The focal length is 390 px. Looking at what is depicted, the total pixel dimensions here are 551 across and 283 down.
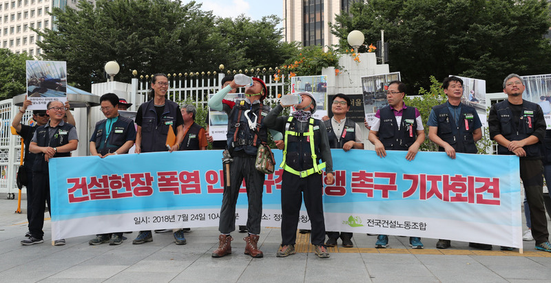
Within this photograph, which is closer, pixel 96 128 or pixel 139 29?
pixel 96 128

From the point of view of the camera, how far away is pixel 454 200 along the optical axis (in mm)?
4504

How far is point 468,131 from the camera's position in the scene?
4.66 meters

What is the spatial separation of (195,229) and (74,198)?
187 cm

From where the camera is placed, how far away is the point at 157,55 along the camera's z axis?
2339cm

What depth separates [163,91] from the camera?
16.4 ft

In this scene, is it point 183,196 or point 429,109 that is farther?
point 429,109

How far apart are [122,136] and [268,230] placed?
251 cm

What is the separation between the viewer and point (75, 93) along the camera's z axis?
8.80 metres

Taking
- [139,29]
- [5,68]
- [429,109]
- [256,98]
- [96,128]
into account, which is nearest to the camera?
[256,98]

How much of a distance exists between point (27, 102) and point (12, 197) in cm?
758

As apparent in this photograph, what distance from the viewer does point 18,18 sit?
77.8m

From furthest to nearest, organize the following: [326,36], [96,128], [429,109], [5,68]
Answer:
1. [326,36]
2. [5,68]
3. [429,109]
4. [96,128]

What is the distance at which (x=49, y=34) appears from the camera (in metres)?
25.0

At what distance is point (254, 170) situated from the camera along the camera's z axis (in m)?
4.27

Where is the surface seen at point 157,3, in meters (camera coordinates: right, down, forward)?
(-7.25, -8.49, 23.98)

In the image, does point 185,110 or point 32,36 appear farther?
point 32,36

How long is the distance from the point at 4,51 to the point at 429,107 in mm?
47762

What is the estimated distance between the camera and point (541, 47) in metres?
23.5

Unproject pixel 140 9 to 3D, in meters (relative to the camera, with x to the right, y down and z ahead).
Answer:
(-8.13, -7.95, 23.50)

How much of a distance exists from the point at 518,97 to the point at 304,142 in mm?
2668

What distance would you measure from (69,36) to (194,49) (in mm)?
8025

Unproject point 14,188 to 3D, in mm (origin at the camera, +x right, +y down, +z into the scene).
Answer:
(-7295, 1307, 10914)
